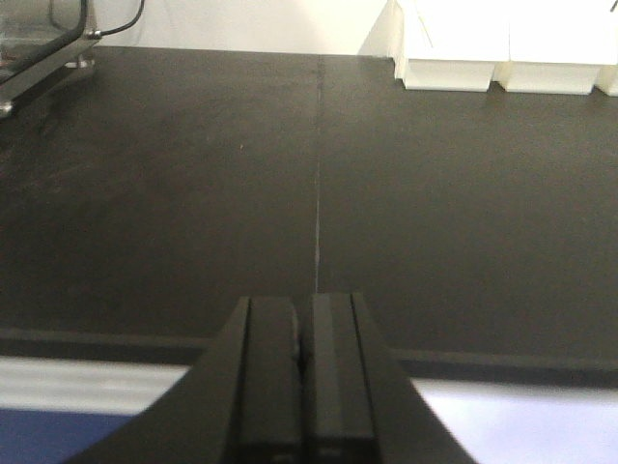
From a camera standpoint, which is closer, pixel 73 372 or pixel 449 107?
pixel 73 372

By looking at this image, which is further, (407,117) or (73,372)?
(407,117)

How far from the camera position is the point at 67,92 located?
2.282 feet

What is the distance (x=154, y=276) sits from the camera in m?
0.362

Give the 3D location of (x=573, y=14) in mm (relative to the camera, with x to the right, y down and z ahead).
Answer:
(471, -335, 825)

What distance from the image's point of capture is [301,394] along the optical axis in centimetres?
8.5

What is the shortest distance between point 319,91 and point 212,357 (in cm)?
69.0

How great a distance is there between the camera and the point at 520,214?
1.488 ft

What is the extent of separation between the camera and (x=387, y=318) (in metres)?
0.333

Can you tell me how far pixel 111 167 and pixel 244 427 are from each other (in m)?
0.476

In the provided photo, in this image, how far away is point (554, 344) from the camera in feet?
1.050

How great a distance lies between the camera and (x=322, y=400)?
0.262 ft

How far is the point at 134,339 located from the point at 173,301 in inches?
1.52

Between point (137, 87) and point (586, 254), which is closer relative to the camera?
point (586, 254)

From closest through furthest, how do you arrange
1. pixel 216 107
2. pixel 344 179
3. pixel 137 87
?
pixel 344 179
pixel 216 107
pixel 137 87

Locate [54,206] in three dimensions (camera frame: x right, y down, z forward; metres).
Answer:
(-0.224, -0.003, 0.439)

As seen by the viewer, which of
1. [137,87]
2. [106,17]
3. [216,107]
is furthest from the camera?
[106,17]

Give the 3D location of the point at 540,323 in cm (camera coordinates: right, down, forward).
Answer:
(16.9, 8.0, 33.6)

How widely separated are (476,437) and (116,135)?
1.603 ft

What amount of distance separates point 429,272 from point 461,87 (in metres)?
0.474

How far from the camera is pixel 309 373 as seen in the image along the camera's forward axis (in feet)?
0.290

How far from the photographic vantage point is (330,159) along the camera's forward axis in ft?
1.775

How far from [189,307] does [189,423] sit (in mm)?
275
